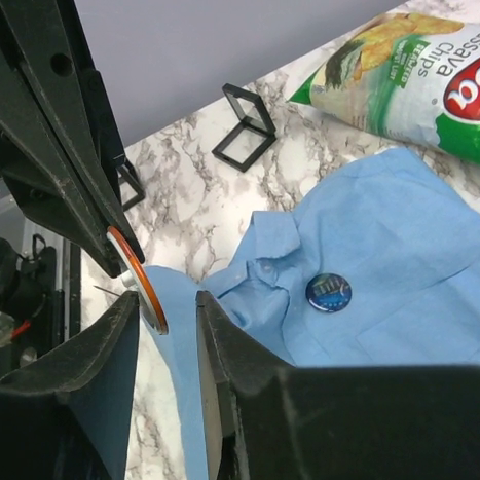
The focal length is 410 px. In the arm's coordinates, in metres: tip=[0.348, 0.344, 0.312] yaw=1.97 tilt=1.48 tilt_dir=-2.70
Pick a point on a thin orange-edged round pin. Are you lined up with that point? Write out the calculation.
Thin orange-edged round pin: pixel (124, 250)
Going straight down, the gripper lands at: (167, 300)
Error right in the picture: about -0.008 m
Error up in the picture: about 0.013 m
Picture right, in the arm's axes = (cos(yaw), sin(yaw)) = (cos(1.97), sin(1.97)) = (-0.389, 0.921)
Picture up, in the arm's axes = (-sin(yaw), cos(yaw)) = (-0.921, -0.389)
Move = error right * picture right + error up * picture up = -0.008 * (-0.389, 0.921) + 0.013 * (-0.921, -0.389) = (-0.009, -0.012) m
Goal = tip + move = (0.348, 0.344) + (-0.009, -0.012) = (0.339, 0.332) m
Length of the move = sqrt((-0.009)^2 + (-0.012)^2) = 0.015 m
Lined up (within 0.02 m)? 0.015 < 0.02, so yes
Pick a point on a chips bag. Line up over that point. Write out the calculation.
Chips bag: pixel (419, 79)
Going straight down, the gripper lands at: (167, 300)
Error right in the picture: about 0.183 m
Error up in the picture: about 0.304 m
Picture right, in the arm's axes = (cos(yaw), sin(yaw)) = (cos(1.97), sin(1.97)) = (-0.389, 0.921)
Picture up, in the arm's axes = (-sin(yaw), cos(yaw)) = (-0.921, -0.389)
Move = error right * picture right + error up * picture up = 0.183 * (-0.389, 0.921) + 0.304 * (-0.921, -0.389) = (-0.351, 0.050) m
Goal = tip + move = (0.348, 0.344) + (-0.351, 0.050) = (-0.003, 0.394) m
Length of the move = sqrt((-0.351)^2 + 0.050^2) = 0.355 m
Lined up already (within 0.02 m)? 0.355 >= 0.02, so no
